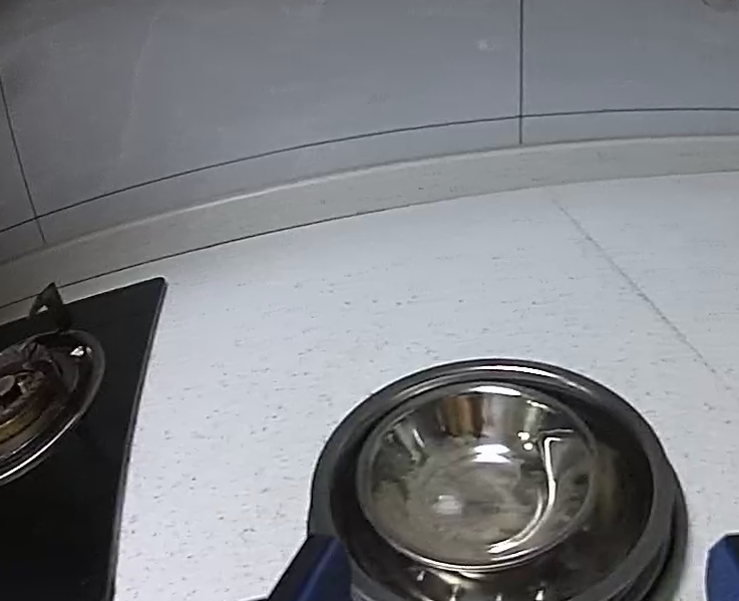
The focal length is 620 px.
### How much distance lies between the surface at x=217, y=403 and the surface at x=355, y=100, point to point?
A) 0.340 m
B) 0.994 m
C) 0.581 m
A)

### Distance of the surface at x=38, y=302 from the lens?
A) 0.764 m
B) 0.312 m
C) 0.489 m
C)

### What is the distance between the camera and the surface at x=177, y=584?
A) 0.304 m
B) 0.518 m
A)

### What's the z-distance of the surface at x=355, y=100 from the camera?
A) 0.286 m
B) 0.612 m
B)

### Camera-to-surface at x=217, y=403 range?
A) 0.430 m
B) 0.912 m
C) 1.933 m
A)

